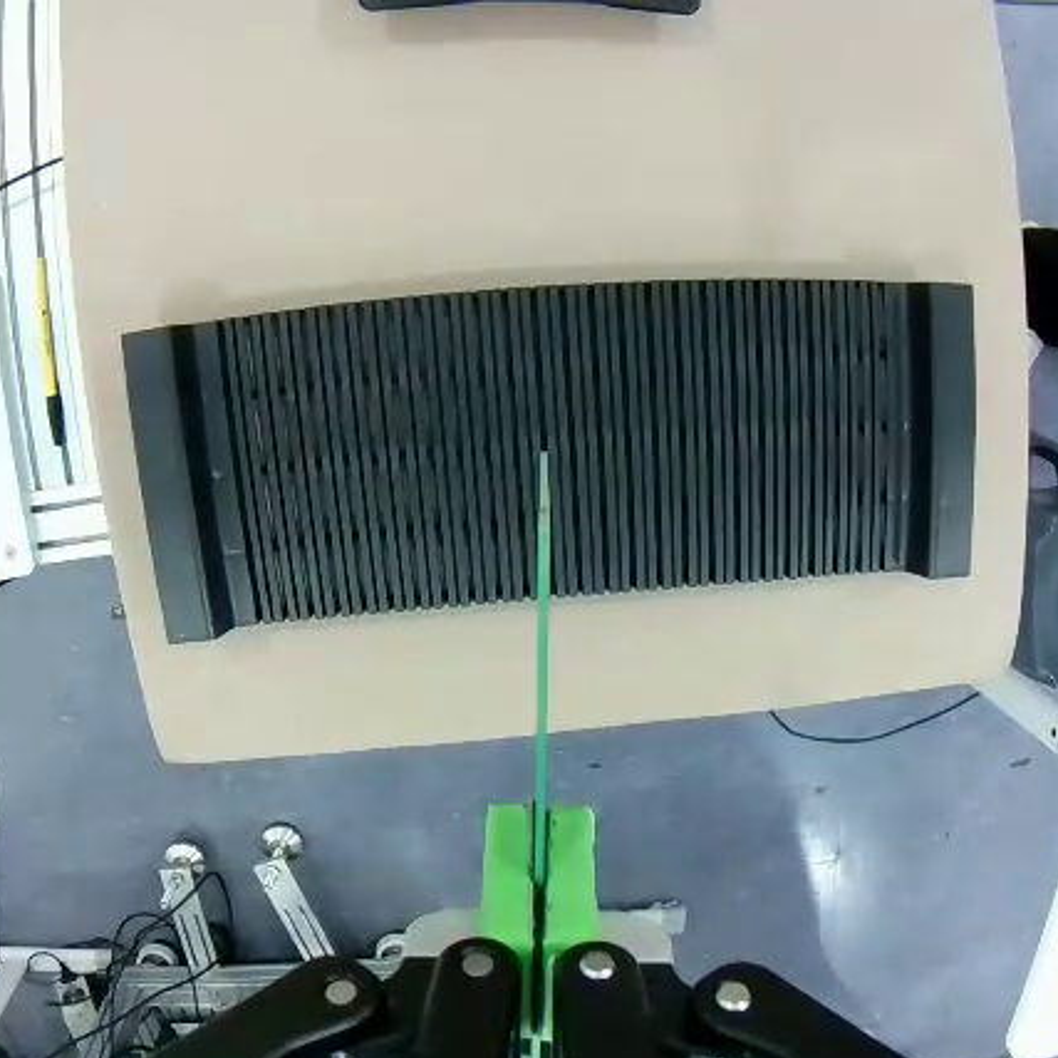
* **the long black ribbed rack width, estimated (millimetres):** 178
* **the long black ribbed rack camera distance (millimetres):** 494
